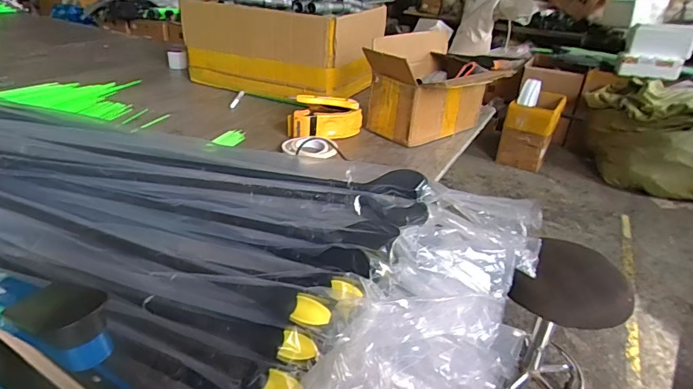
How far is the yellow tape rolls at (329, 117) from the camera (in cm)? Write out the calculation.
Edge pixels: (287, 116), (363, 119)
True size: about 16.9 cm
Size in the image = sqrt((363 - 287)^2 + (119 - 116)^2) = 76 px
Focal length: about 440 px
Distance from the camera = focal length * true size / size in the image = 440 * 16.9 / 76 = 97.8 cm
